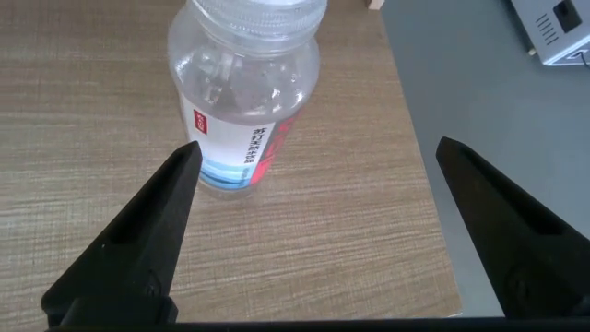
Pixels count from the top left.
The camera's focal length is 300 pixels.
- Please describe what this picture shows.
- A clear container with a white, red and blue label stands on a wood-grain surface between two black gripper fingers, with a grey area and part of a pale device at the upper right.
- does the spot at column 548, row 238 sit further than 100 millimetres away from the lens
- no
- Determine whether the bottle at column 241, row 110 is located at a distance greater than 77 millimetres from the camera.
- yes
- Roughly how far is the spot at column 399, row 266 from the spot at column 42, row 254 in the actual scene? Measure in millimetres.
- That's roughly 272 millimetres.
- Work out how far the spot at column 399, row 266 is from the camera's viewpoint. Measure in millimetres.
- 263 millimetres from the camera.
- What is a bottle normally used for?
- Holding liquids or other contents
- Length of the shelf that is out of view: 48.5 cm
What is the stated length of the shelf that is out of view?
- 48.5 cm
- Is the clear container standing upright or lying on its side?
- The clear container is standing upright.
